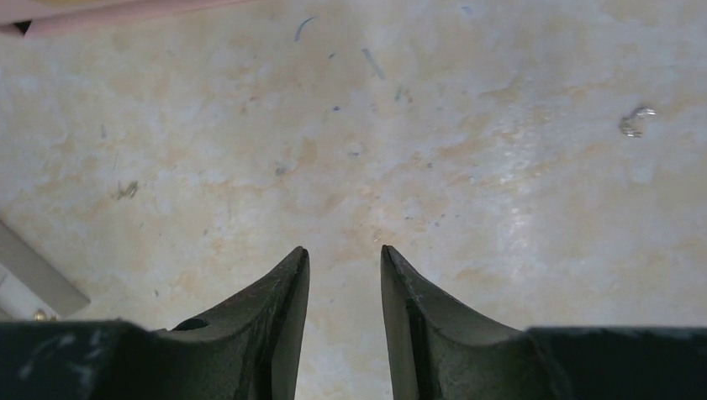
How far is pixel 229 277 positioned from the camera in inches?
12.04

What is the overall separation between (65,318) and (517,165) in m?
0.394

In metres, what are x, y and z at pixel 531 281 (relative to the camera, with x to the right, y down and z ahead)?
(0.128, 0.059, 0.259)

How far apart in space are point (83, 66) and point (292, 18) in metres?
0.177

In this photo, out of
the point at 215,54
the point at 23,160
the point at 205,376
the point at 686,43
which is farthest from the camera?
the point at 23,160

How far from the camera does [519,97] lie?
0.763 ft

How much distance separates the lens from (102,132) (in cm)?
29.5

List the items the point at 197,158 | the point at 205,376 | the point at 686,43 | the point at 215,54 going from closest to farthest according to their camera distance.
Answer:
the point at 205,376 → the point at 686,43 → the point at 215,54 → the point at 197,158

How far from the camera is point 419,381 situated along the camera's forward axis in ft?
0.219

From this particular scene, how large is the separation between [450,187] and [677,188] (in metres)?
0.141

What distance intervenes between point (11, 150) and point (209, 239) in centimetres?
19.7

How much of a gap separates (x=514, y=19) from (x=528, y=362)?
24.2 centimetres

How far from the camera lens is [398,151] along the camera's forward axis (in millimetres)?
255

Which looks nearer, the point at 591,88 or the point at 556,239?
the point at 591,88

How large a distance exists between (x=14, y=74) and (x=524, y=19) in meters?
0.392

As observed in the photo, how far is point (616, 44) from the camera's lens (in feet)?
0.708

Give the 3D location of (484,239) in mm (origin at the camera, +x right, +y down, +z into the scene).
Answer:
(94, 29, 259)

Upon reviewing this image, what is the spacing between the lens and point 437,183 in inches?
10.05

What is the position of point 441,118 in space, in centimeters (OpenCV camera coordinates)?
(5.9, -5.5, 24.5)

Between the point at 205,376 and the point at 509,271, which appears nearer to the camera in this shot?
the point at 205,376

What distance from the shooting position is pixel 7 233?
1.097 feet

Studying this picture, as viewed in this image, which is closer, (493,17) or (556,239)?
(493,17)

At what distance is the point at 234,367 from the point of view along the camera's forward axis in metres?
0.052
